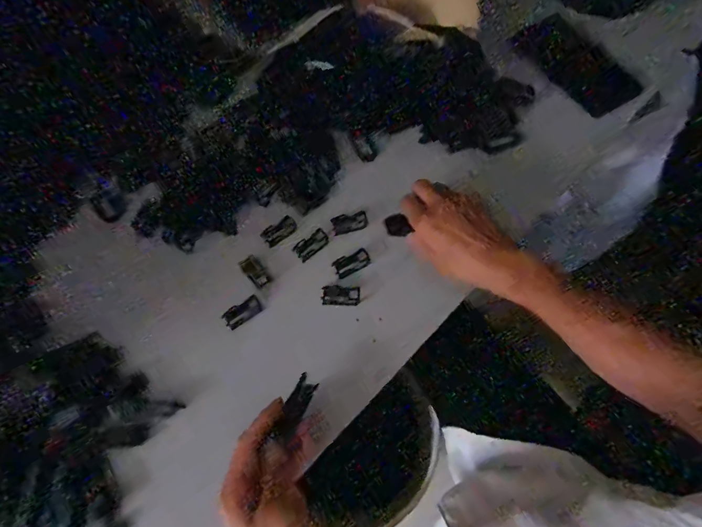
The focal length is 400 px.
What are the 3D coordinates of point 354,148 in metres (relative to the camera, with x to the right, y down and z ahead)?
(0.005, -0.139, 0.484)

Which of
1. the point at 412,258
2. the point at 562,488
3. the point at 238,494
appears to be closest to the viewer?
the point at 238,494

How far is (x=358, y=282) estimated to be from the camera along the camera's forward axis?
16.23 inches

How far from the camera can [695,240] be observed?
26.7cm

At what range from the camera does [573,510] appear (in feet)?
0.95

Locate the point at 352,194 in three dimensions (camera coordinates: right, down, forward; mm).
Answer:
(2, -84, 489)

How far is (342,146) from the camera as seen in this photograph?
483mm

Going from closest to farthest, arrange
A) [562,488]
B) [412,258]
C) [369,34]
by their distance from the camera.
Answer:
[562,488]
[412,258]
[369,34]

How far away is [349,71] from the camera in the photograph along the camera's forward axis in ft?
1.51

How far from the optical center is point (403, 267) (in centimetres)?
40.6

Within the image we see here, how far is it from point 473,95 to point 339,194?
183mm

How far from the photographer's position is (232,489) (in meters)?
0.27

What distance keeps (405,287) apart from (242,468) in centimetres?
21.6

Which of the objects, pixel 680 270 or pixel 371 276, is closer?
pixel 680 270

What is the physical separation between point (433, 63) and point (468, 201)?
16.3 cm

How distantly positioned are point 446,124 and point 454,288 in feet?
0.63

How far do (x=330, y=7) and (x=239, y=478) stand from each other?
0.46 meters

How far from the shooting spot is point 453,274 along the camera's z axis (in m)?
0.40

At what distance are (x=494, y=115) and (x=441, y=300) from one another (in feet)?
0.67

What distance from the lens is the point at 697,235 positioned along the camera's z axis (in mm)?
265

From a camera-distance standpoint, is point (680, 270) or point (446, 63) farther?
point (446, 63)

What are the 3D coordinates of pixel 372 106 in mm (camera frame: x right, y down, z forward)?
(25, -185, 470)

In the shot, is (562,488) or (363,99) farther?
(363,99)
